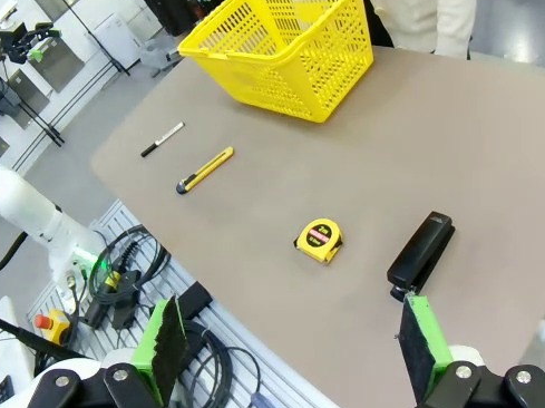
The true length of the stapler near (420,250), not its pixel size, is 0.120m.
